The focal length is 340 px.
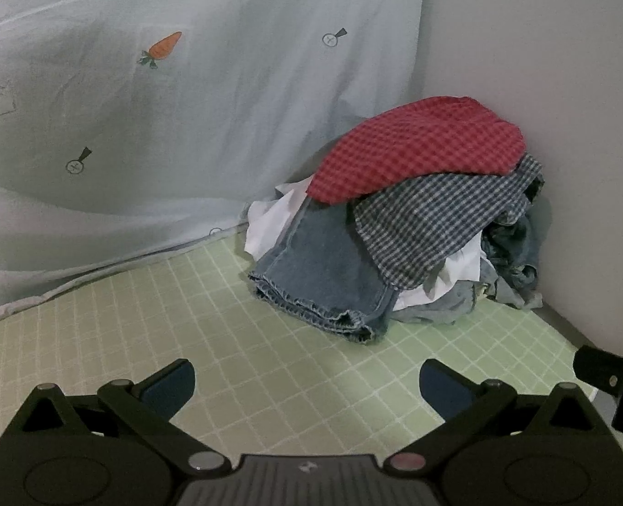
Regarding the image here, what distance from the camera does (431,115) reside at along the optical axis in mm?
524

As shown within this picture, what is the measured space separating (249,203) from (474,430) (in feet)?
1.94

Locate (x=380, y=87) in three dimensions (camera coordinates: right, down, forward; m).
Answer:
(0.138, -0.335, 0.619)

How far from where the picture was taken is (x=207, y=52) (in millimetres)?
426

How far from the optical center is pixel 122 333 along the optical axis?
39.8cm

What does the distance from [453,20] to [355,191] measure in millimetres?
454

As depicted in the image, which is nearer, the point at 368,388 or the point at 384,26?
the point at 368,388

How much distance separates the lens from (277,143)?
0.58 m

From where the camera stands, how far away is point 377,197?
1.538ft

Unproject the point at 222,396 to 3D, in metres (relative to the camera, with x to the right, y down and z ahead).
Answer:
(-0.097, 0.156, 0.338)

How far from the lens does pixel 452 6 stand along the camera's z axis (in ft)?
1.68

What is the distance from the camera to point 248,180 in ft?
1.94

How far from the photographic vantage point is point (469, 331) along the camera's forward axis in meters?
0.44

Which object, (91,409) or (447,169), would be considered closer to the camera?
(91,409)

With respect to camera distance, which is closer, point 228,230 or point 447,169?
point 447,169

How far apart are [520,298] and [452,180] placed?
0.25m

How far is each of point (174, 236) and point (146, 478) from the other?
22.47 inches

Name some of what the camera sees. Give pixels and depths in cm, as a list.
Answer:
- red checked garment (422, 146): 41.9 cm
- blue-and-white checked shirt (436, 223): 41.0 cm
- plain wall panel (559, 109): 41.2 cm
